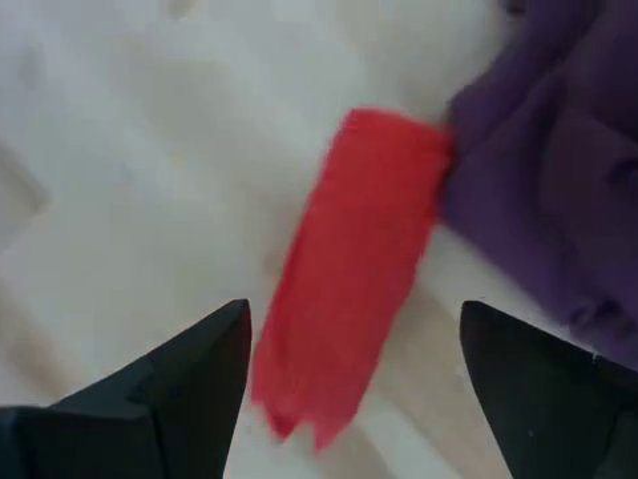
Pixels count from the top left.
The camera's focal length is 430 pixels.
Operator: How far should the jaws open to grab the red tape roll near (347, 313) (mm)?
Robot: 49 mm
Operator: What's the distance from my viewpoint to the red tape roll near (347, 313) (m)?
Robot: 0.168 m
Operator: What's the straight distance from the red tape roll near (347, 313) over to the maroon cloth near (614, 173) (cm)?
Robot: 9.8 cm
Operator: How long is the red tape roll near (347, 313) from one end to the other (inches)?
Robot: 5.4 in
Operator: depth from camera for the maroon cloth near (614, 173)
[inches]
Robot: 4.3 in
